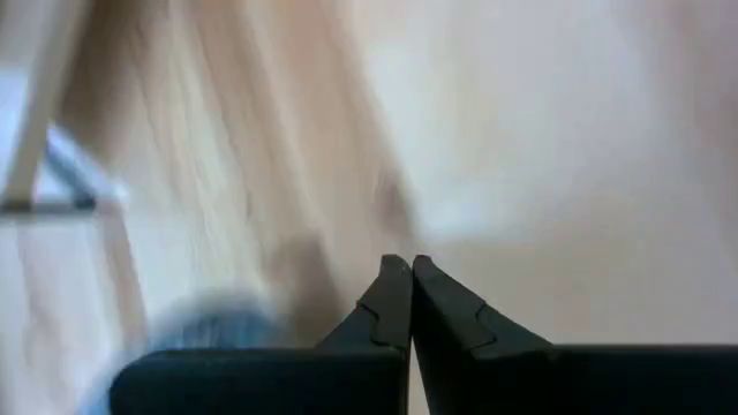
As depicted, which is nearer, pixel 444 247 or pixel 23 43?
pixel 444 247

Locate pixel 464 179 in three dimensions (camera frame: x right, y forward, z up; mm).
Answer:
(31, 128, 11)

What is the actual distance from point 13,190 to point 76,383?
0.448 ft

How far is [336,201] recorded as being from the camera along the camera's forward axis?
15.2 cm

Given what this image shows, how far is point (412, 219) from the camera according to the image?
0.449 ft

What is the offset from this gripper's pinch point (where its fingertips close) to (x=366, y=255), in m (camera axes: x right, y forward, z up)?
(-0.013, 0.036, 0.002)

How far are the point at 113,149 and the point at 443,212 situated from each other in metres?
0.208

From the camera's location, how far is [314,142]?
156 mm

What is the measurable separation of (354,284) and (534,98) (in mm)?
92

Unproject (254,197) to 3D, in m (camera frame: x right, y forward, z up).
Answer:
(-0.055, 0.172, 0.006)

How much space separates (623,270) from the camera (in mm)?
107

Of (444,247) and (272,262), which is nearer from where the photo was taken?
(444,247)

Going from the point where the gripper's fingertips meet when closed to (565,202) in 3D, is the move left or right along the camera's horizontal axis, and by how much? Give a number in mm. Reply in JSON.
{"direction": "right", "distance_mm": 49}

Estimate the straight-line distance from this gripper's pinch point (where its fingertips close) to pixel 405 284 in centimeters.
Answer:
2.5

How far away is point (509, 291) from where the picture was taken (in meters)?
0.122

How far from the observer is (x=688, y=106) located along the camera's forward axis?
0.328ft

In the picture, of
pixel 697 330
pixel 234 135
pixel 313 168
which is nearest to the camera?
pixel 697 330

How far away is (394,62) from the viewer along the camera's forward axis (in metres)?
0.139

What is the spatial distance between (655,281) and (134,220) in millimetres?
246

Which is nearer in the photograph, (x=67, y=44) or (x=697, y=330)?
(x=697, y=330)

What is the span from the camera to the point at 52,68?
0.597 feet

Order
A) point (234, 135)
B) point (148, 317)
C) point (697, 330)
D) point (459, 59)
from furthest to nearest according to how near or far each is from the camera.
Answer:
point (148, 317) → point (234, 135) → point (459, 59) → point (697, 330)

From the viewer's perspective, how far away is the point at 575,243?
113 millimetres

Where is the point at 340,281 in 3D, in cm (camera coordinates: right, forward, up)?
(-1.3, 15.1, -2.9)

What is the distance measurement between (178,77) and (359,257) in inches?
5.54

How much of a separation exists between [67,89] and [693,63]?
1.079 feet

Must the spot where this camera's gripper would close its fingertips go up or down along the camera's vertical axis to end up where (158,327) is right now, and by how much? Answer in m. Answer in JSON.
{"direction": "down", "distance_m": 0.046}
